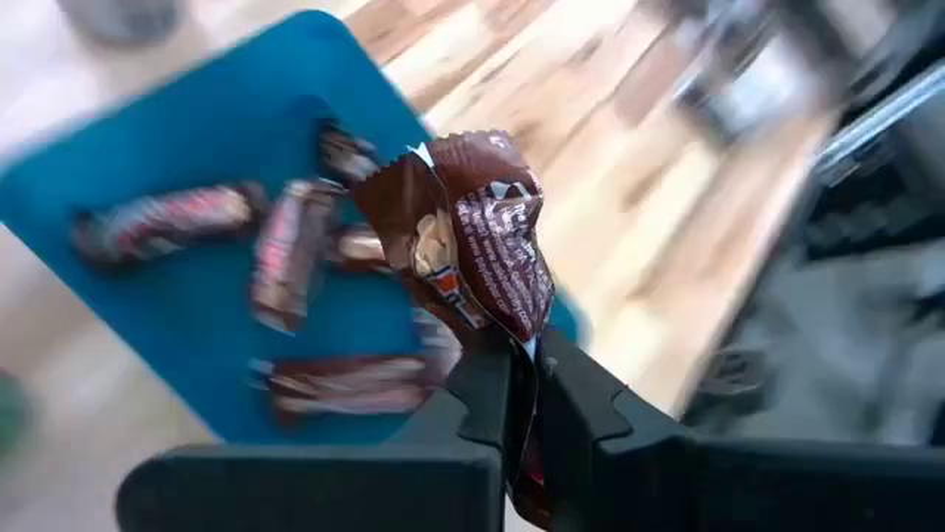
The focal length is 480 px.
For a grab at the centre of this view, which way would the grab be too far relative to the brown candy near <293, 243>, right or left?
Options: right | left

right

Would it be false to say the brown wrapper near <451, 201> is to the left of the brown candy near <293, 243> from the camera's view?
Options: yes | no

yes

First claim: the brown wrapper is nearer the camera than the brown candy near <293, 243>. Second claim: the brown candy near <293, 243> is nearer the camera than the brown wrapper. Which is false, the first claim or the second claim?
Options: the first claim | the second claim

the second claim

